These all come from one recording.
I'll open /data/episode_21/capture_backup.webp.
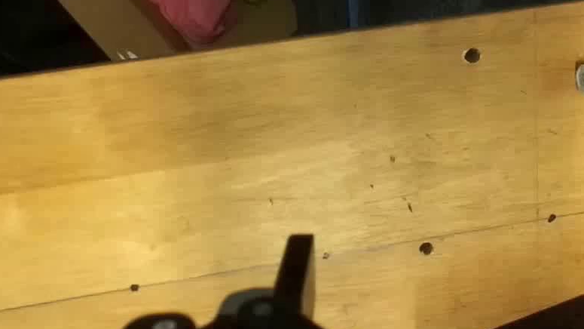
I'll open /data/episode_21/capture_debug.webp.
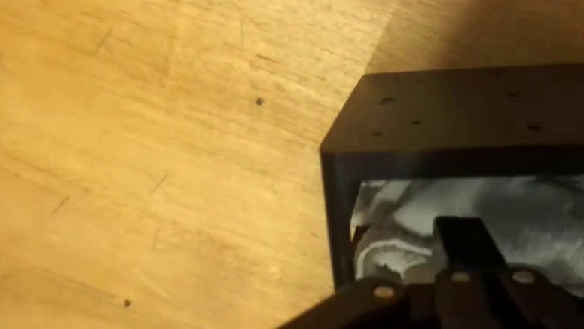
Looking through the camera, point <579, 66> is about 0.255 m away.
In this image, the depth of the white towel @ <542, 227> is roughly 0.170 m.
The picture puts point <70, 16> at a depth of 0.321 m.
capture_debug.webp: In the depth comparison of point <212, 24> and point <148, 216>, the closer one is point <212, 24>.
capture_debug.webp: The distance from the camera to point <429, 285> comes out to 0.129 m.
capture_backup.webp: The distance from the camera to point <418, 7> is 1.152 m.
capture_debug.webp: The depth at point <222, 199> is 0.339 m.
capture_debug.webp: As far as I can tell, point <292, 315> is 0.356 m from the camera.
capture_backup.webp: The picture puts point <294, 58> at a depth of 0.335 m.
